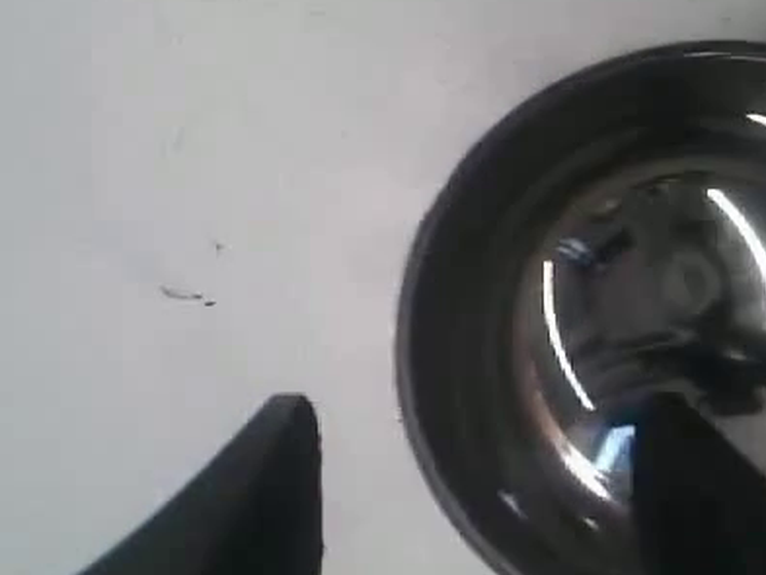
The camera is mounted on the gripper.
- the bowl at (759,234) approach depth from fingertips (centimetres): 7
- the bowl at (759,234) L/R of the fingertips: right
